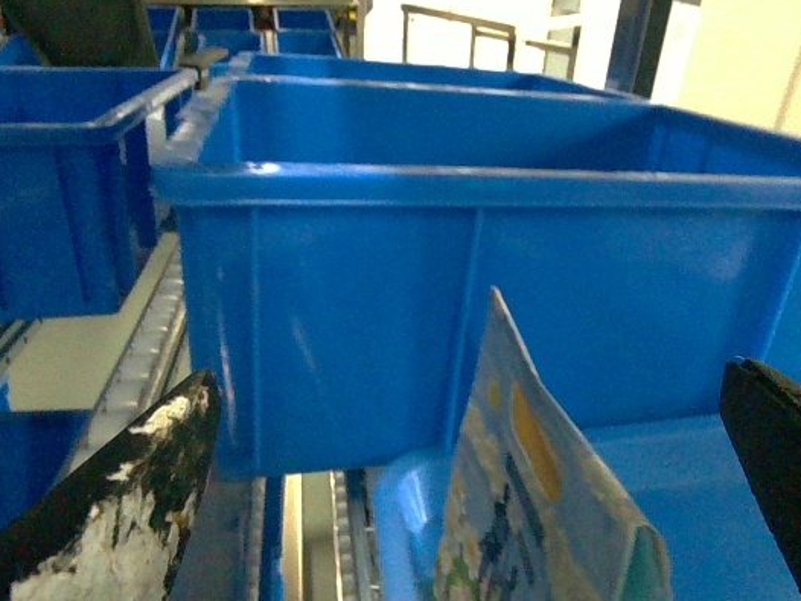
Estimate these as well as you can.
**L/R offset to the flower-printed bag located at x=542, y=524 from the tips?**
right 26 millimetres

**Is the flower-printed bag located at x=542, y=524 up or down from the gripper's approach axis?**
down

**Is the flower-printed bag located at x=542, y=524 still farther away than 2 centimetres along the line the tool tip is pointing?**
yes

